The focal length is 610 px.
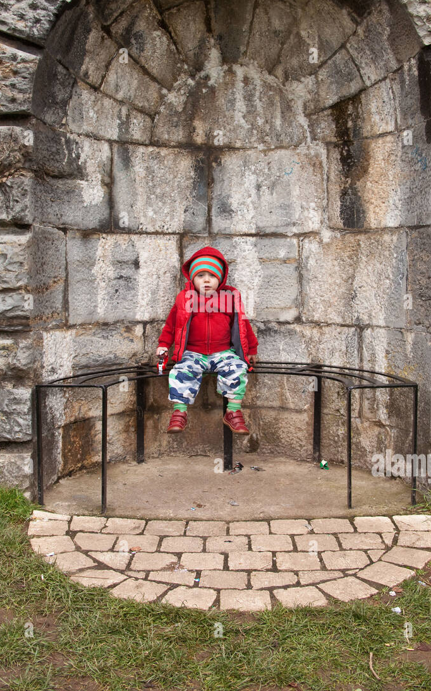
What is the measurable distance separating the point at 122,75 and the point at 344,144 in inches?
62.7

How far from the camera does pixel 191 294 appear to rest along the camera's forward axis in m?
4.13

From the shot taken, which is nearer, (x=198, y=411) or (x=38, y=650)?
(x=38, y=650)

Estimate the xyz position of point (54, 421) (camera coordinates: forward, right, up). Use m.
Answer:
(3.74, -0.99, -0.47)

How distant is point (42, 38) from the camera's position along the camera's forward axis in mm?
3196

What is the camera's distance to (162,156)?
14.5 ft

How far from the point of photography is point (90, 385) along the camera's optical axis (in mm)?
3370

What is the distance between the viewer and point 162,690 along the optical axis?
2.03 meters

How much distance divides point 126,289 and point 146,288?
16 centimetres

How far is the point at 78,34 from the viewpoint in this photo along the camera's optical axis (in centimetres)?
360

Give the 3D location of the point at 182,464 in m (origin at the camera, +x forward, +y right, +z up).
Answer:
(4.33, -0.23, -0.84)

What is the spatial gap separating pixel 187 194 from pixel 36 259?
1457mm

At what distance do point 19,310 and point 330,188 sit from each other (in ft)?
7.67

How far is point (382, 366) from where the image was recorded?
13.2 feet

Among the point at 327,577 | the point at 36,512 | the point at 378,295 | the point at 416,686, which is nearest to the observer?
the point at 416,686

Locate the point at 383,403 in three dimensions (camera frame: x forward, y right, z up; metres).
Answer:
(4.02, 1.11, -0.38)

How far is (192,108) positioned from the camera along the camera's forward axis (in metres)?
4.44

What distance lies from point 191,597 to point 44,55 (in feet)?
9.38

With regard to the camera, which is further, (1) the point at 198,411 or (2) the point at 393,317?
(1) the point at 198,411

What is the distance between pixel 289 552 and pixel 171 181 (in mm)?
2760

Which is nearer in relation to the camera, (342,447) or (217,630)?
(217,630)

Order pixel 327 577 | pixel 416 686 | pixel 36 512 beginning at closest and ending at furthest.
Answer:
pixel 416 686, pixel 327 577, pixel 36 512

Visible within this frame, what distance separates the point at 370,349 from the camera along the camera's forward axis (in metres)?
4.12
